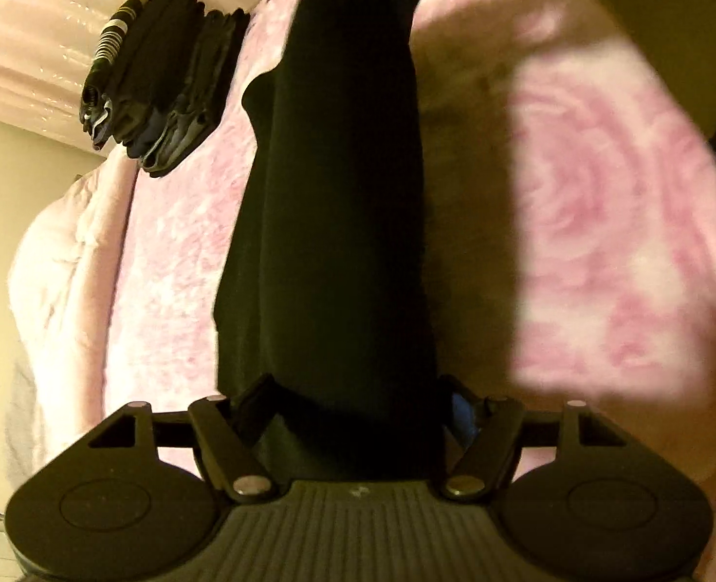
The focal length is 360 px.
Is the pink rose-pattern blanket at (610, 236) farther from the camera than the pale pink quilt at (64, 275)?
No.
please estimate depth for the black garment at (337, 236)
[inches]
Approximately 5.2 inches.
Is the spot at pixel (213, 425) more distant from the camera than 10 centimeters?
No.
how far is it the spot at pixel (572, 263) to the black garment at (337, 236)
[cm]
Approximately 10.0 centimeters.
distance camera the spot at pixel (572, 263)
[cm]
Approximately 13.7 centimeters.
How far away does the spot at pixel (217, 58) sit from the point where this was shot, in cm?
Approximately 54.2 centimeters.
